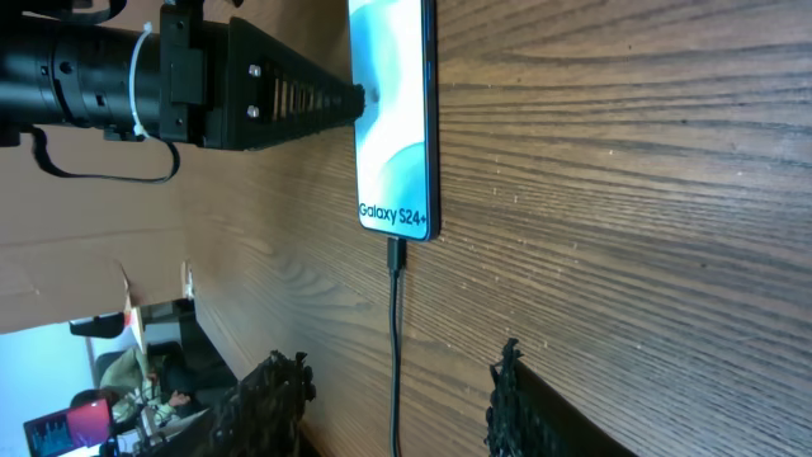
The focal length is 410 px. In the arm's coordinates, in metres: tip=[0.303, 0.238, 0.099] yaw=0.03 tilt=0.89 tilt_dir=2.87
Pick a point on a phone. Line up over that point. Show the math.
Phone: at (393, 42)
Spot straight below the gripper: (613, 279)
Offset right in the image: about -0.130 m
Offset up in the image: about 0.111 m
Image right, in the arm's axes = (cos(yaw), sin(yaw)) = (cos(0.03), sin(0.03)) = (1.000, 0.030)
Image up, in the arm's axes = (-sin(yaw), cos(yaw)) = (-0.030, 1.000)
Move = offset right * image right + offset up * image up = -0.130 * (1.000, 0.030) + 0.111 * (-0.030, 1.000) = (-0.133, 0.107) m
Goal = tip + move = (0.303, 0.238) + (-0.133, 0.107) = (0.170, 0.345) m
Distance to move = sqrt((-0.133)^2 + 0.107^2) = 0.171 m
Lined up before moving (within 0.02 m)? 0.171 >= 0.02, so no
